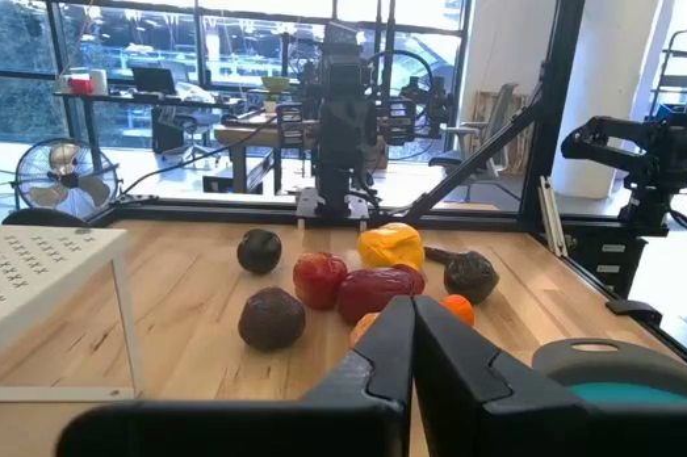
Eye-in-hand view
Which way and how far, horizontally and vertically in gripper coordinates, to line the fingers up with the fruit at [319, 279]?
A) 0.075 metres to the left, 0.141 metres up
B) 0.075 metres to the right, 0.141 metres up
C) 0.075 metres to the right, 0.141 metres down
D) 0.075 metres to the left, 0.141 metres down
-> D)
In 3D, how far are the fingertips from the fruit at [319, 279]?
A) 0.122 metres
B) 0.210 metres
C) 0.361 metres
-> C)
